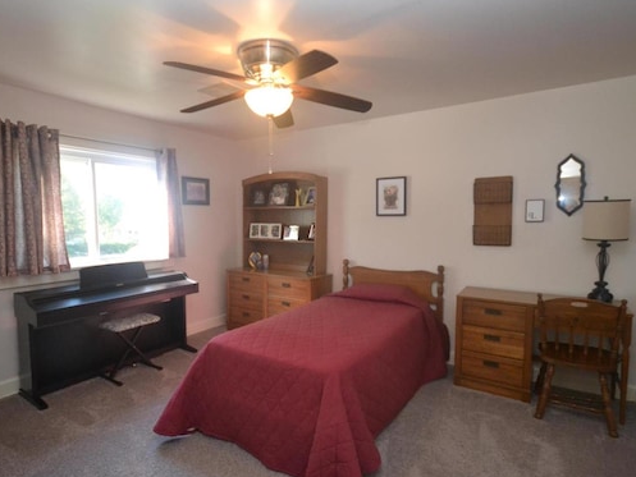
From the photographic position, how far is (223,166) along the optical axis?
455 centimetres

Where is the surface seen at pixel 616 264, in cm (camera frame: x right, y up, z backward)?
(220, -19, -276)

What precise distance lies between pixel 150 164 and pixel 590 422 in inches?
169

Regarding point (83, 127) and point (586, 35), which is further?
point (83, 127)

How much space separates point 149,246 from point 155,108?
1451mm

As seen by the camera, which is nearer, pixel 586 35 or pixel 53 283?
pixel 586 35

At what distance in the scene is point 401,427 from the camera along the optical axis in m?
2.39

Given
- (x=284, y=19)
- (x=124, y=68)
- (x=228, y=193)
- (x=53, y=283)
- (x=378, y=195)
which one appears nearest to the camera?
(x=284, y=19)

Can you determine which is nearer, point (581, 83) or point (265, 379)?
point (265, 379)

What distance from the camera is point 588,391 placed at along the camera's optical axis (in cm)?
279

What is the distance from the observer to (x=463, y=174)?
10.9ft

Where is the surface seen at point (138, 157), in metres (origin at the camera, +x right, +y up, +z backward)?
(-1.82, 0.82, -3.68)

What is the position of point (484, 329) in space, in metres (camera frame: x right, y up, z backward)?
(1.28, -0.70, -2.86)

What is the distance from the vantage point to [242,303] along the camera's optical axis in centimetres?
427

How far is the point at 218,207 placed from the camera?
4521mm

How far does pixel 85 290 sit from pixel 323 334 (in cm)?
206

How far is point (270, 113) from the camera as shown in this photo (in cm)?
201

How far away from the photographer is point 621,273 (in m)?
2.75

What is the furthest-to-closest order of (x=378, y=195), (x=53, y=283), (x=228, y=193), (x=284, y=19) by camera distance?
1. (x=228, y=193)
2. (x=378, y=195)
3. (x=53, y=283)
4. (x=284, y=19)

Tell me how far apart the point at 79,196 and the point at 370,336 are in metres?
2.86

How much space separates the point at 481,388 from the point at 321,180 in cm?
243

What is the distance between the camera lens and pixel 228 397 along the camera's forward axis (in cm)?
215

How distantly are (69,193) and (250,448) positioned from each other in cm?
269
